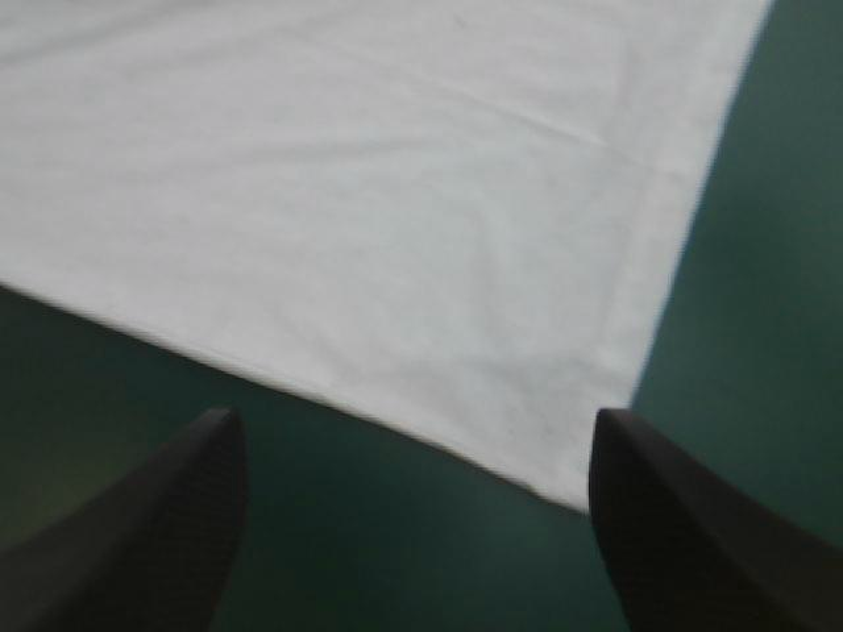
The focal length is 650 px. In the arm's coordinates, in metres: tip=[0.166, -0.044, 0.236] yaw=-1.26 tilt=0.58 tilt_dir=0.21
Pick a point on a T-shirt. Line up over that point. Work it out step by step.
T-shirt: pixel (395, 211)
Where the gripper would land: (396, 439)
Offset right in the image ≈ 0.001 m
Offset up in the image ≈ 0.099 m
Image right, in the arm's axes = (cos(yaw), sin(yaw)) = (cos(-1.26), sin(-1.26)) = (0.306, -0.952)
Image up, in the arm's axes = (-sin(yaw), cos(yaw)) = (0.952, 0.306)
Move = offset right × image right + offset up × image up = 0.001 × (0.306, -0.952) + 0.099 × (0.952, 0.306) = (0.095, 0.029) m
Target = tip + move = (0.166, -0.044) + (0.095, 0.029) = (0.261, -0.015) m
Distance to move = √(0.095² + 0.029²) = 0.099 m
Lined up before moving (within 0.02 m)? 0.099 ≥ 0.02, so no
